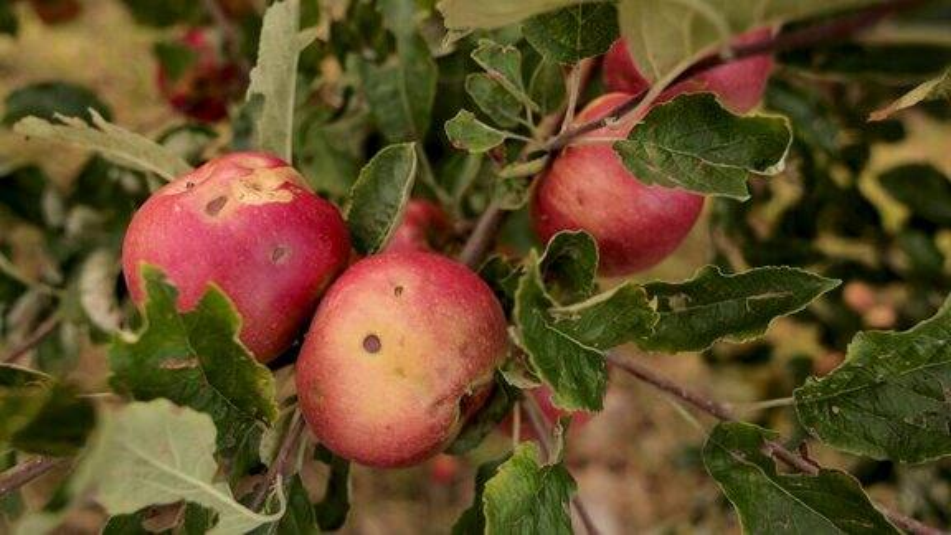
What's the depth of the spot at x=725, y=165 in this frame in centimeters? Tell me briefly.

Its depth is about 50.0 cm.

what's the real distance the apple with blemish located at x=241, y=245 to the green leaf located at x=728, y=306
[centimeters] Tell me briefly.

About 16.2 cm.

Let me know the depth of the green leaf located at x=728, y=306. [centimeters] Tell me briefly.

53.4 cm.

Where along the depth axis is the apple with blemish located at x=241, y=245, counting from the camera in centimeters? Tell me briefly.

About 51.8 cm.

